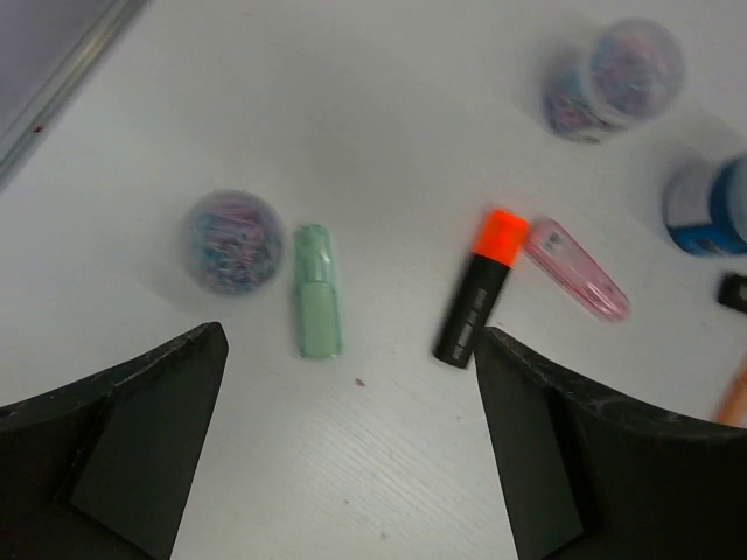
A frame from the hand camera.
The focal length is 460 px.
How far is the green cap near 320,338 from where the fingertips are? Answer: 140 millimetres
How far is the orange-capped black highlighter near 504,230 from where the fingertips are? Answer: 179 millimetres
